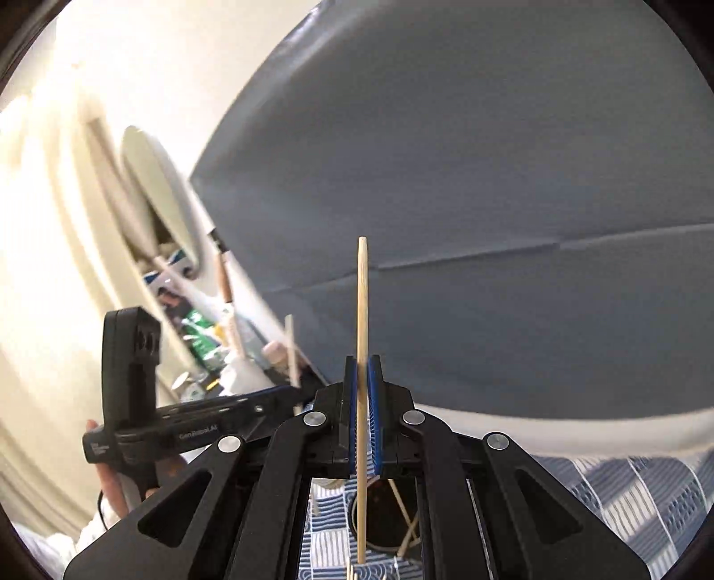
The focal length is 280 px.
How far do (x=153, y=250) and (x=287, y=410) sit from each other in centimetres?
122.8

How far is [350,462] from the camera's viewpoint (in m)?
0.067

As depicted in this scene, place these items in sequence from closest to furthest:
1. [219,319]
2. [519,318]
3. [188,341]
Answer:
[519,318]
[219,319]
[188,341]

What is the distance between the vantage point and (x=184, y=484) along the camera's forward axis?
4.6cm

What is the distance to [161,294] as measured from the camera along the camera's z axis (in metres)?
0.980

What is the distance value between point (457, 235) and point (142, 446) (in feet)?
0.986

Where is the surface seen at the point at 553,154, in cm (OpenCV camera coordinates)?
(15.0, -10.8, 14.8)

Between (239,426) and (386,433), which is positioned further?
(239,426)

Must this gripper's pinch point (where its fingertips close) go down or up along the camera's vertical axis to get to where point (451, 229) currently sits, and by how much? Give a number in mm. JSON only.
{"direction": "up", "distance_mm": 100}

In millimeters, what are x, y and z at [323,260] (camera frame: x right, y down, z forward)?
(-47, -52, 387)

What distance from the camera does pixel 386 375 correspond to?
499mm

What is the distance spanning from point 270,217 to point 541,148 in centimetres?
36.8

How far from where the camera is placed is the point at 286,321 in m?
0.603

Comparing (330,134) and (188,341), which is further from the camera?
(188,341)

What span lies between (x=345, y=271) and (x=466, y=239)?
0.178m

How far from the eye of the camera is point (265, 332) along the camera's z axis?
751 mm

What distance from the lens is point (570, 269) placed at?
0.629 feet

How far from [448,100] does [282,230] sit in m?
0.302

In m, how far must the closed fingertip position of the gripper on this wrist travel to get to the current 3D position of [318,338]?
0.442

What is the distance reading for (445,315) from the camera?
12.53 inches

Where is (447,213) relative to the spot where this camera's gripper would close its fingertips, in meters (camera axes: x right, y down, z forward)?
(0.084, -0.114, 0.109)

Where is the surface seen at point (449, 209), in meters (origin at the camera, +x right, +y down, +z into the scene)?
(0.086, -0.081, 0.234)

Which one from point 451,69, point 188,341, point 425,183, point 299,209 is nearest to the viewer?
point 451,69

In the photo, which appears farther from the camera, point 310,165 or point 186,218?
point 186,218

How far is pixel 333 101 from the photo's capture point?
220 mm

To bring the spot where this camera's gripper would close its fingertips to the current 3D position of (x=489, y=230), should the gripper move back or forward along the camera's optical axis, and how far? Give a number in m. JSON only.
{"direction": "forward", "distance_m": 0.094}

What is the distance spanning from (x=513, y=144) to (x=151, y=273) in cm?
132.7
